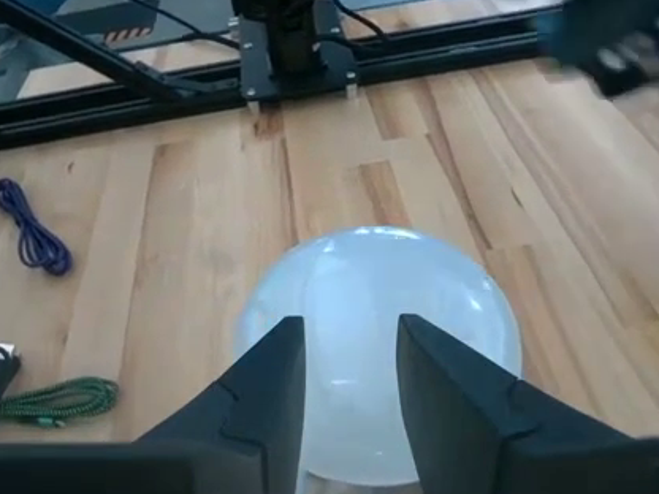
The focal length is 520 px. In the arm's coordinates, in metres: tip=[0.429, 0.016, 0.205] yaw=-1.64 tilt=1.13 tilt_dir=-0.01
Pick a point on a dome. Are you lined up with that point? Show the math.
Dome: at (380, 341)
Going straight down, the gripper lands at: (364, 427)
Error right in the image ~ 0.007 m
Error up in the image ~ 0.027 m
Image right, in the arm's axes = (cos(yaw), sin(yaw)) = (cos(-1.64), sin(-1.64)) = (-0.069, -0.998)
Image up, in the arm's axes = (-sin(yaw), cos(yaw)) = (0.998, -0.069)
Move = error right * image right + error up * image up = 0.007 * (-0.069, -0.998) + 0.027 * (0.998, -0.069) = (0.026, -0.009) m
Target = tip + move = (0.429, 0.016) + (0.026, -0.009) = (0.455, 0.007) m
Distance to move = sqrt(0.026**2 + (-0.009)**2) = 0.028 m
Lined up (within 0.02 m)? 0.028 >= 0.02, so no
